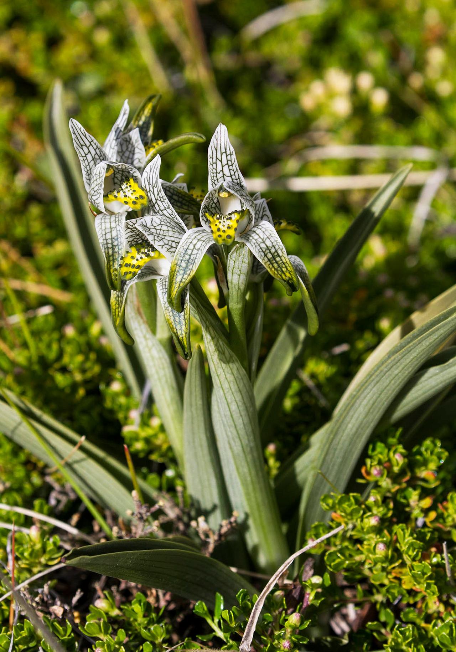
Is the green-veined petal at (176, 318) more than 0.86 inches wide, edge to edge? (Y/N) Answer: N
What is the maximum extent of the orchid inflorescence? No need to be exact. Answer: Roughly 5 inches.
Can you measure the yellow lip with black spot at (136, 261) to the green-veined petal at (176, 318)? No need to be exact. Answer: Around 1 inch.
